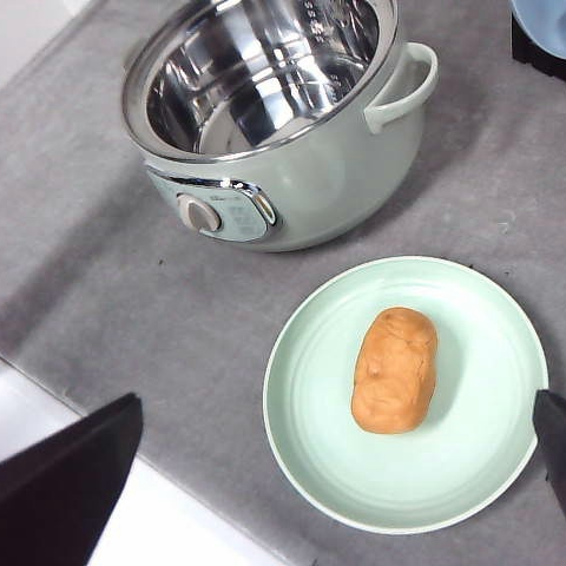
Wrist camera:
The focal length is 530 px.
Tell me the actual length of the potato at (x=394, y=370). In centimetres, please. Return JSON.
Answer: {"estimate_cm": 8.4}
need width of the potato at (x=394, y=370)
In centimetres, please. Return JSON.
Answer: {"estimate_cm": 5.3}
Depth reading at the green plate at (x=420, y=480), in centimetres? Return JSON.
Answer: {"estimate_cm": 35.3}
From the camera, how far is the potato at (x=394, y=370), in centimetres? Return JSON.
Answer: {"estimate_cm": 34.6}
